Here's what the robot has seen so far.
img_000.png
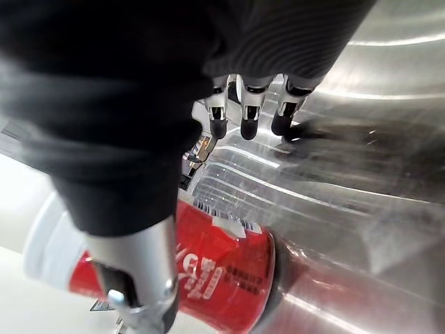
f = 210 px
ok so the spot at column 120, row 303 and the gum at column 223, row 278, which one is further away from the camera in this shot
The gum at column 223, row 278 is the more distant one.
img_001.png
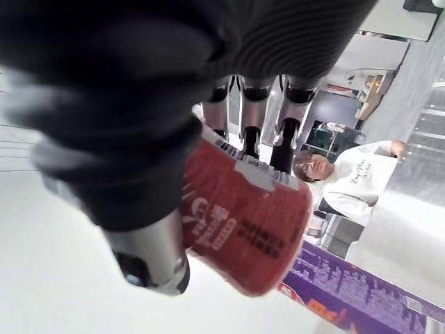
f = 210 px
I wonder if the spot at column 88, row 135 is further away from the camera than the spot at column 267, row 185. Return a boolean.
False
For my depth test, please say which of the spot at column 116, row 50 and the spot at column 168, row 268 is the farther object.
I think the spot at column 168, row 268.
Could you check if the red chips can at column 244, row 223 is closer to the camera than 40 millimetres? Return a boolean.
False
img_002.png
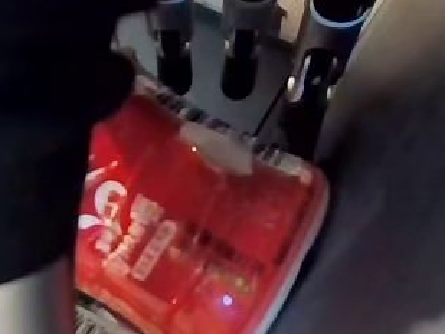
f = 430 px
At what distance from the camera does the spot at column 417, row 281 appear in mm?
79 millimetres.
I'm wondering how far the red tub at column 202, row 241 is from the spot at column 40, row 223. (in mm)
Straight line: 63 millimetres.
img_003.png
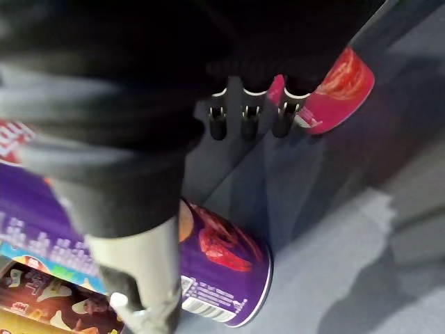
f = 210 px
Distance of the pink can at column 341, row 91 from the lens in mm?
Looks like 149 millimetres.
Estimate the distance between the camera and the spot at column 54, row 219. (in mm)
108 millimetres, roughly.
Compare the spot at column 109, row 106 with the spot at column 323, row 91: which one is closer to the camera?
Pretty sure it's the spot at column 109, row 106.
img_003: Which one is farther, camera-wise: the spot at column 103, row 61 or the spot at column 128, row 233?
That's the spot at column 128, row 233.
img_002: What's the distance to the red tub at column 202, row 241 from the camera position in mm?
It's about 120 millimetres away.
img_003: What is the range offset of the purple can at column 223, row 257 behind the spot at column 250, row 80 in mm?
That's about 31 millimetres.
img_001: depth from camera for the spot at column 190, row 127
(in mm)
It's 62 millimetres away.
